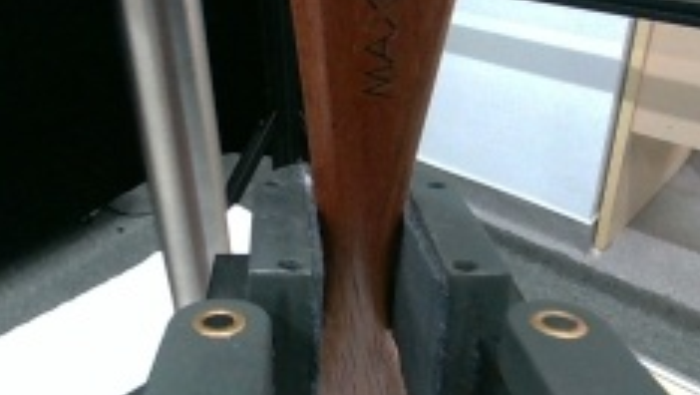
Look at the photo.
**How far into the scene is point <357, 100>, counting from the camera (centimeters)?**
7.7

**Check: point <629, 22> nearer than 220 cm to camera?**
yes

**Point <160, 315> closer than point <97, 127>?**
yes

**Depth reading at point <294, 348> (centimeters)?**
7.9

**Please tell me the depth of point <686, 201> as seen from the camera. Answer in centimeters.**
188.3

